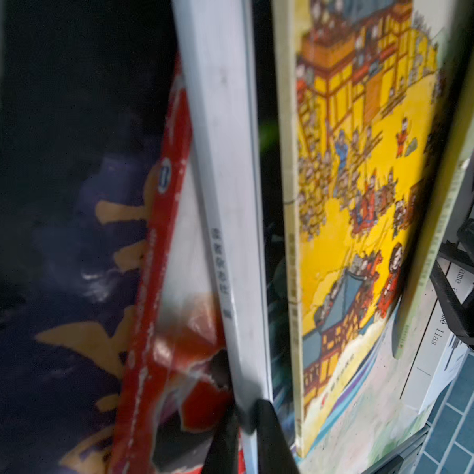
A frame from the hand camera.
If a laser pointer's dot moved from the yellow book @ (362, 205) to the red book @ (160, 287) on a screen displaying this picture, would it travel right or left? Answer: left
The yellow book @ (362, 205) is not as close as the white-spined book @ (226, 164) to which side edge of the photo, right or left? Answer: left
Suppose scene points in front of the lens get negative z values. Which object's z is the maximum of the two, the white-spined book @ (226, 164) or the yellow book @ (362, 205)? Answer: the white-spined book
